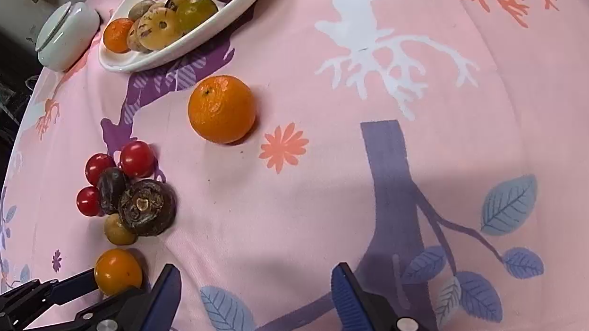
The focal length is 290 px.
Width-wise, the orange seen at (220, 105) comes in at 1.8 inches.
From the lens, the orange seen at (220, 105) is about 6.8 inches away.
